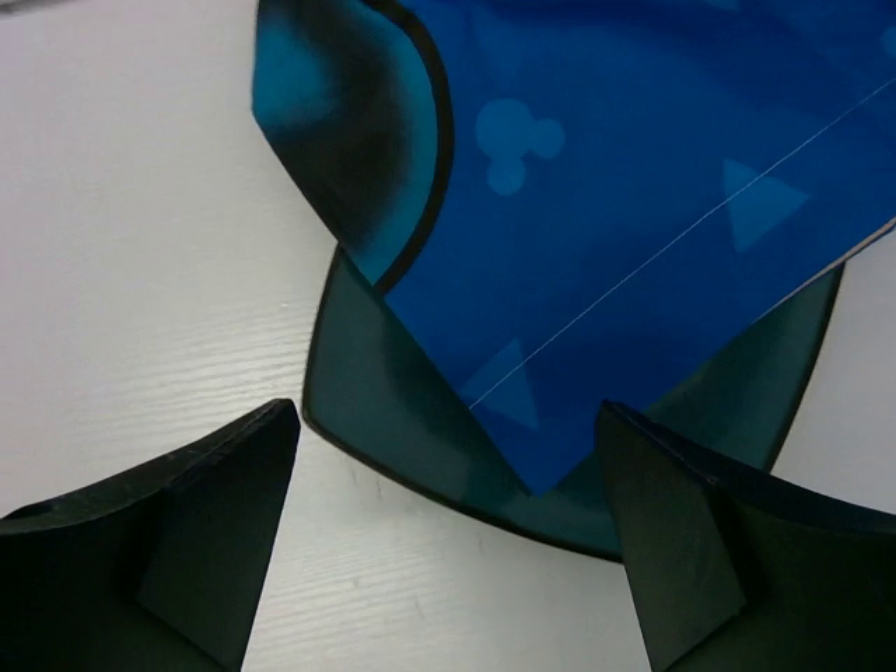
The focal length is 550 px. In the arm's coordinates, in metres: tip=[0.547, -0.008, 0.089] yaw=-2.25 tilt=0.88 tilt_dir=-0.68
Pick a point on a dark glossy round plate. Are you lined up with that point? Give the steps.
Dark glossy round plate: pixel (406, 406)
Going straight down, the gripper lands at: (447, 392)
Offset right in the image ~ -0.016 m
Offset up in the image ~ -0.005 m
Image right, in the arm's axes = (cos(yaw), sin(yaw)) = (cos(-2.25), sin(-2.25)) = (-0.628, -0.778)
Image up, in the arm's axes = (-sin(yaw), cos(yaw)) = (0.778, -0.628)
Move = offset right * image right + offset up * image up = -0.016 * (-0.628, -0.778) + (-0.005) * (0.778, -0.628) = (0.006, 0.016) m
New position = tip + move = (0.547, -0.008) + (0.006, 0.016) = (0.553, 0.008) m
Distance to move = sqrt(0.006**2 + 0.016**2) = 0.017 m
Lined up (within 0.02 m)? 0.017 < 0.02, so yes
